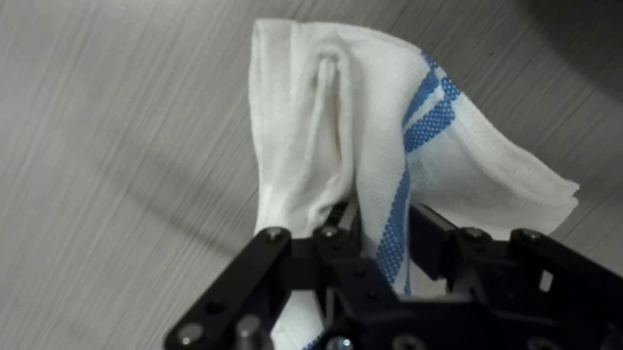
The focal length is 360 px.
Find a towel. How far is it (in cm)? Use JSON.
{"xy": [373, 132], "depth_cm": 13.5}
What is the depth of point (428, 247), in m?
0.131
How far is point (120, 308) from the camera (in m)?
0.193
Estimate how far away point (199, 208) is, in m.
0.173
